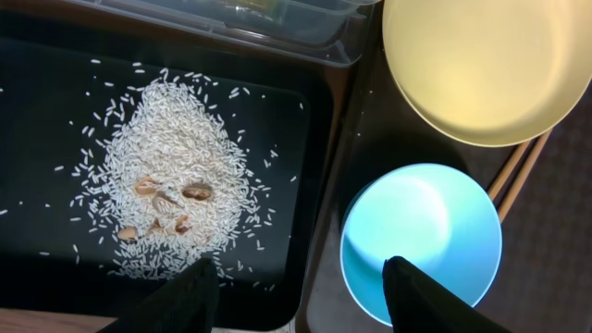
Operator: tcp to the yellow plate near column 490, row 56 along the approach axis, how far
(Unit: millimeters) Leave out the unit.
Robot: 200
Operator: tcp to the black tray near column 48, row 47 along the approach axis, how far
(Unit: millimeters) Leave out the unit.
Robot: 165
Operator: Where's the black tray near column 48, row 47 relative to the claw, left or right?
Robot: left
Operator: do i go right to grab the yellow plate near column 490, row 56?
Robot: Yep.
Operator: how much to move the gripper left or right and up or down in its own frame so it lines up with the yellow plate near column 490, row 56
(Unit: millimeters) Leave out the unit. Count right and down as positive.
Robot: (165, -45)
